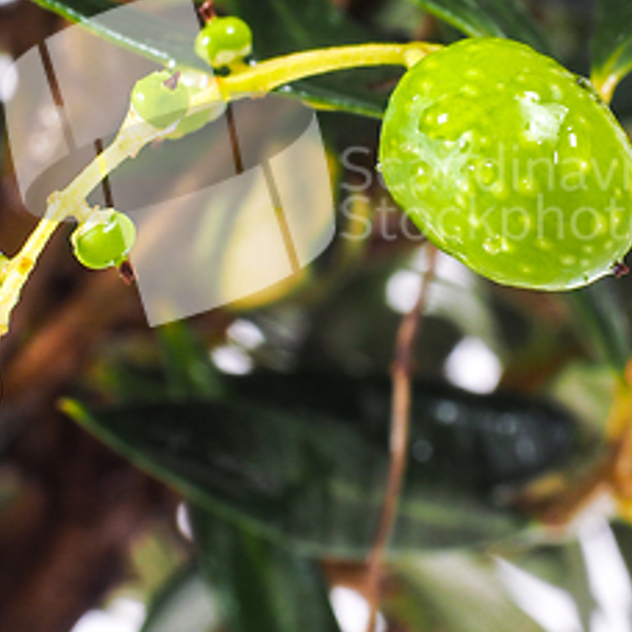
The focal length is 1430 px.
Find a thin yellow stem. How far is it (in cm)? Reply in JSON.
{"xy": [151, 134], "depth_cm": 8.4}
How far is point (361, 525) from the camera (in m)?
0.141
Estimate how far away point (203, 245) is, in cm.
14.2
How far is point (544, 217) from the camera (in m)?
0.079
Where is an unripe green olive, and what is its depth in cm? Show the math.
Location: (511, 164)
Edge pixels: (403, 79), (625, 253)
Size in pixels = √((625 - 403)² + (253 - 79)²) = 282 px
True size ≈ 1.6 cm
Distance = focal length × true size / size in pixels = 1430 × 1.6 / 282 = 8.1 cm
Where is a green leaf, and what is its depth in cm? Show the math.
Location: (292, 475)
Edge pixels: (70, 414), (519, 530)
Size in pixels = √((519 - 70)² + (530 - 414)²) = 464 px
True size ≈ 4.6 cm
Distance = focal length × true size / size in pixels = 1430 × 4.6 / 464 = 14.2 cm
